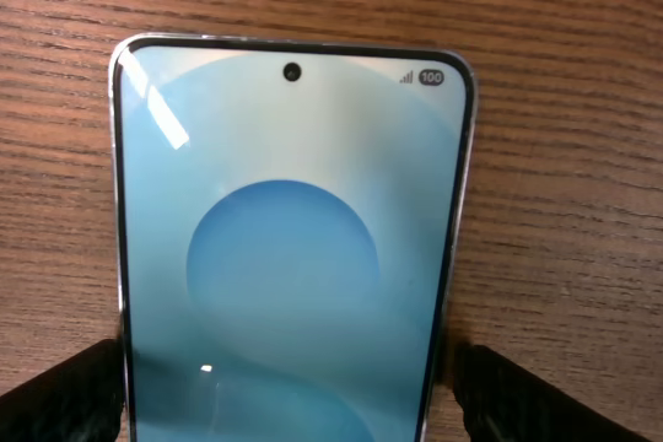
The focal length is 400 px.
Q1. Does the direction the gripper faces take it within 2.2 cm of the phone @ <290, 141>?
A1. Nope.

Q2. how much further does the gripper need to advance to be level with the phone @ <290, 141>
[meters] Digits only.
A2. 0.010

